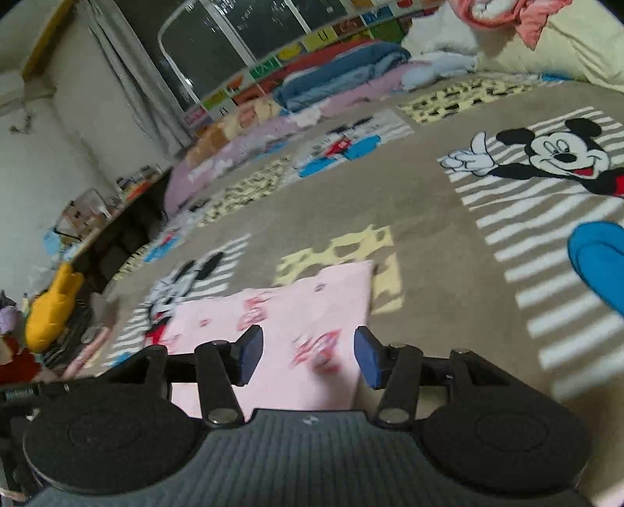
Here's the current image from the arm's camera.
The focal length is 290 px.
The distance between the lens and the point at [287, 288] is 0.295 m.
The range offset of the point at [173, 74] beyond the point at [429, 47] is 0.567 m.
The actual distance between the point at [429, 47] and the point at [401, 103] is close to 0.467 m.
In this image, the depth of the point at [325, 307] is roughly 0.243 m.
The distance between the camera and the point at [500, 476] comes out to 0.032 m.
The distance between the camera and the point at [506, 196] comes out to 0.223 m.
